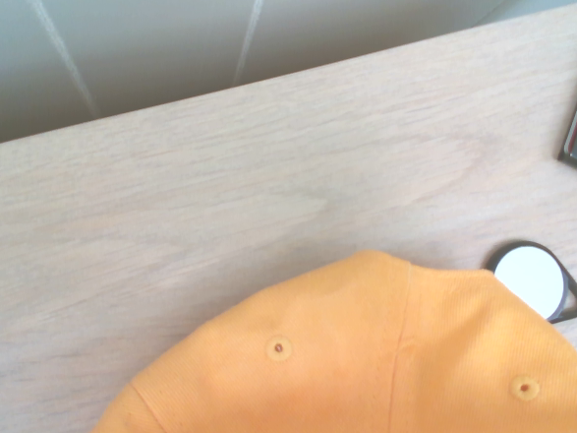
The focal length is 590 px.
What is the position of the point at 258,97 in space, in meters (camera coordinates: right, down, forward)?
(-0.011, -0.044, 0.221)

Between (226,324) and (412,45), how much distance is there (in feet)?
0.43

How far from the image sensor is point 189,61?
322mm

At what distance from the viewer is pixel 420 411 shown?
18.0cm

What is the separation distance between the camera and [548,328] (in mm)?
188

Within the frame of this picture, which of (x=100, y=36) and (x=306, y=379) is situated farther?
(x=100, y=36)

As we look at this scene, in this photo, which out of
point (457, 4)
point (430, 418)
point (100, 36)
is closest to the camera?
point (430, 418)

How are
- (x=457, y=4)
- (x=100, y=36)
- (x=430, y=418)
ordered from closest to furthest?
(x=430, y=418) → (x=100, y=36) → (x=457, y=4)

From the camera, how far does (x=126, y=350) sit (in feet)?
0.68

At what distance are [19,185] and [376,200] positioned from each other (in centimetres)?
12.7

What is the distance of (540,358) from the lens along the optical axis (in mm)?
180

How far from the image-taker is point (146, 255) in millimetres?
211

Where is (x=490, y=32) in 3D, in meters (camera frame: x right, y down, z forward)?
(0.081, -0.074, 0.239)

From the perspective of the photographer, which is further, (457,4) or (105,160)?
(457,4)

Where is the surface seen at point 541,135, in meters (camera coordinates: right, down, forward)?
(0.102, -0.033, 0.241)

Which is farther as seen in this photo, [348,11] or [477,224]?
[348,11]

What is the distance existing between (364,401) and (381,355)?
0.01 metres

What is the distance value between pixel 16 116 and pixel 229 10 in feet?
0.42

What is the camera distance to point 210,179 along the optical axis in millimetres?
216

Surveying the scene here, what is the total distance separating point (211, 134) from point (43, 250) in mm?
70

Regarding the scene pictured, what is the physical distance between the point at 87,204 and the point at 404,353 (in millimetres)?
118

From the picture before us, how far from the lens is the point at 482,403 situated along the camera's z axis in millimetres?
175

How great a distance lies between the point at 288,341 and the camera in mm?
182
